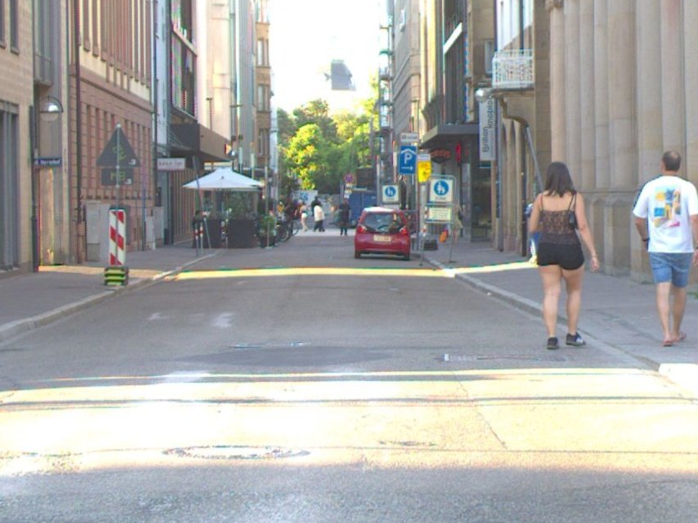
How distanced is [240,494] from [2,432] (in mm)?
4035

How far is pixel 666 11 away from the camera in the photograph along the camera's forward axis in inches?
1778

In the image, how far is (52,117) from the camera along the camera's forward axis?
5906cm

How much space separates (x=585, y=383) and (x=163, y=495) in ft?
25.2

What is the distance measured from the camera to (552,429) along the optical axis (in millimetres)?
17138

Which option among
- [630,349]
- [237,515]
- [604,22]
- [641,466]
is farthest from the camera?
[604,22]

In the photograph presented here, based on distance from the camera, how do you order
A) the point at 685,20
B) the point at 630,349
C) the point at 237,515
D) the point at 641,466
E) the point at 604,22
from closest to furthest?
the point at 237,515 < the point at 641,466 < the point at 630,349 < the point at 685,20 < the point at 604,22

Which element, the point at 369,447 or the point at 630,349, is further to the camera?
the point at 630,349

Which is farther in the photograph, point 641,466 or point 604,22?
point 604,22

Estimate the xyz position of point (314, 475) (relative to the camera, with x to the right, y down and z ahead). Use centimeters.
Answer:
(-17, 107, 1441)

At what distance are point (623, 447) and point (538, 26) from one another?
61911 mm

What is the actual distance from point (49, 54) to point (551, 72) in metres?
17.5

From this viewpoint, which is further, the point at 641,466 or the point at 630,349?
the point at 630,349

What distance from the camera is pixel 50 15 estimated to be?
5896 centimetres

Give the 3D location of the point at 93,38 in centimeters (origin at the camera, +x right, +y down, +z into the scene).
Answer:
(-620, -539, 6914)

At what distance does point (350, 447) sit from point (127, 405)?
3.69m

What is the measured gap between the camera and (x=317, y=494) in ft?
45.0

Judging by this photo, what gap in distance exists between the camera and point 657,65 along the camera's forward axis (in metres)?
49.3

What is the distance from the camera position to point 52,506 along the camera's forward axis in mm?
13462

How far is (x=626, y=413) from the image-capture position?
60.0 feet

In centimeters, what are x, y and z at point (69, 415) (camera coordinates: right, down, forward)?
(-183, 100, 1863)

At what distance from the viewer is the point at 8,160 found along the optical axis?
5215 centimetres

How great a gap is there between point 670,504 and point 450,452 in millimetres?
2264
